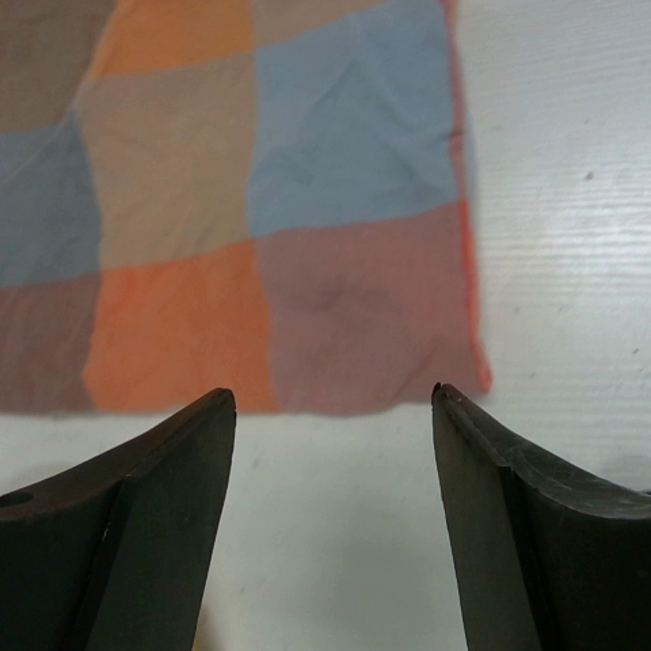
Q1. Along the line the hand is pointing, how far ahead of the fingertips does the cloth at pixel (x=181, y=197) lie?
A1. 15.0 cm.

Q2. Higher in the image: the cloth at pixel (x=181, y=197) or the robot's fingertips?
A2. The cloth at pixel (x=181, y=197).

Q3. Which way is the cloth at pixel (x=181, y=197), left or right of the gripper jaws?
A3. Left.

